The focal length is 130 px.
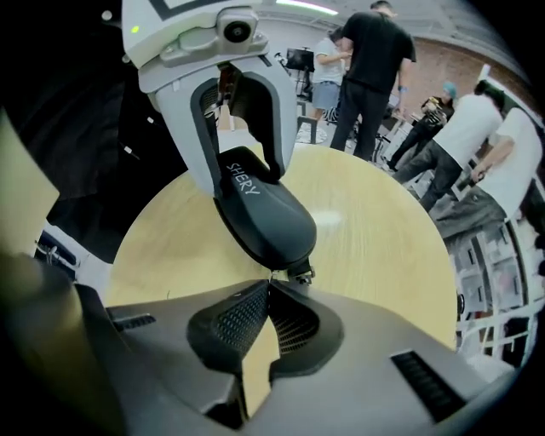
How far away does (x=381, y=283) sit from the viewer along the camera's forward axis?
4.72 inches

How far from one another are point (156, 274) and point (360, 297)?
0.815 ft

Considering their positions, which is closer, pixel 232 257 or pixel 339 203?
pixel 232 257

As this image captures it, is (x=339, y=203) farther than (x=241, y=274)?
Yes

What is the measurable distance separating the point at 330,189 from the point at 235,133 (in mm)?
2104

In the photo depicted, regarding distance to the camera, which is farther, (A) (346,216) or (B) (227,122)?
(B) (227,122)

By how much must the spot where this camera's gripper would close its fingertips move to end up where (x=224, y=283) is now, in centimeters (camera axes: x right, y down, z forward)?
(-4.1, 1.5, 1.4)

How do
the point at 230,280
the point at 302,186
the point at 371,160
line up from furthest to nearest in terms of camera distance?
1. the point at 371,160
2. the point at 302,186
3. the point at 230,280

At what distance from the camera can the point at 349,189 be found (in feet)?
0.635

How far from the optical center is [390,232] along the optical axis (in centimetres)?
15.6

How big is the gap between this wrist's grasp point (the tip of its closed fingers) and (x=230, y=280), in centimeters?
3.9

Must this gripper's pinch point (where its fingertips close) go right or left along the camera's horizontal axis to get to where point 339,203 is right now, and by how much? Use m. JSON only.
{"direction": "right", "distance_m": 0.108}

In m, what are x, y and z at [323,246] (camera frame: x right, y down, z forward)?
(0.062, 0.034, 0.145)

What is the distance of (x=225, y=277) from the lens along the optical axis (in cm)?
12.3

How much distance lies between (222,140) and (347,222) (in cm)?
199.3

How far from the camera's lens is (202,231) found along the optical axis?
14.7 centimetres

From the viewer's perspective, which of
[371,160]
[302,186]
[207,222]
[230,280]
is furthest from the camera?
[371,160]

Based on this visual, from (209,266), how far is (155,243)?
87mm

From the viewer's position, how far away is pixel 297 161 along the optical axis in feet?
0.724

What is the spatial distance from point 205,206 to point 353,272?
0.671ft

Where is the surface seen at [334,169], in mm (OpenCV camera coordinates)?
(117, -90, 216)

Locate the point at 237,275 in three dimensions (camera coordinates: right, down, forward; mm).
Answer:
(-35, 60, 124)

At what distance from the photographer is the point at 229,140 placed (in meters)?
1.628

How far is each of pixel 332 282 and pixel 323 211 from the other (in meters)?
0.091

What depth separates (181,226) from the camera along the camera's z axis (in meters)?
0.148

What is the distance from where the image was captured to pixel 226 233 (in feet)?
0.482
